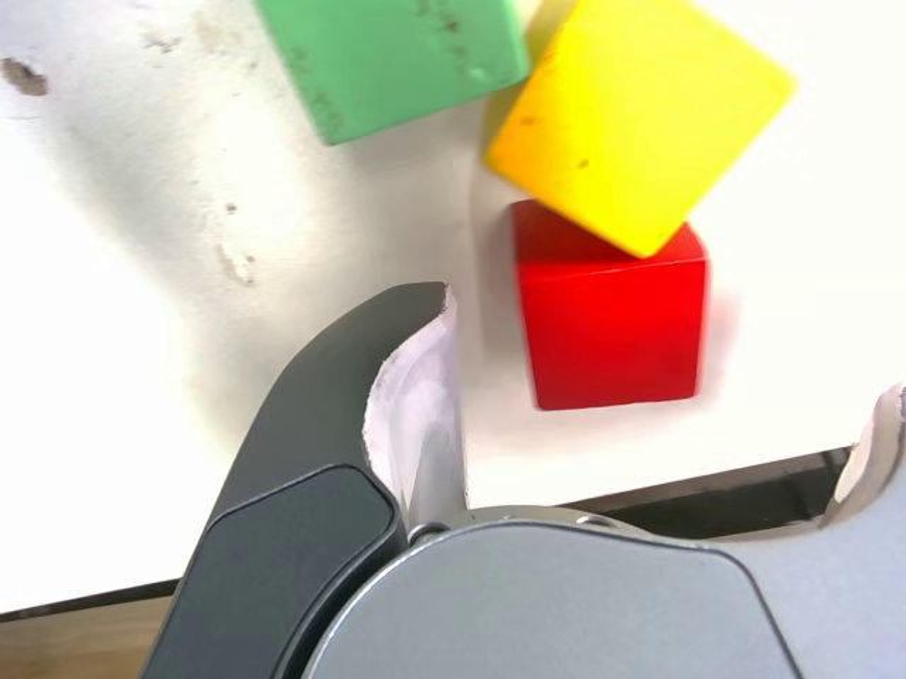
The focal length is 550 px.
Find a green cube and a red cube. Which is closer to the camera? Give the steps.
Green cube: at (390, 58), depth ≈ 9.3 cm
Red cube: at (612, 318), depth ≈ 12.5 cm
Comparison: 9.3 < 12.5
Closer: green cube
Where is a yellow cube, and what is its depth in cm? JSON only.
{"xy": [637, 120], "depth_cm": 9.7}
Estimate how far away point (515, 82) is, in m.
0.094
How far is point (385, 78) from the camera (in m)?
0.095
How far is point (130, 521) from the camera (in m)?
0.260
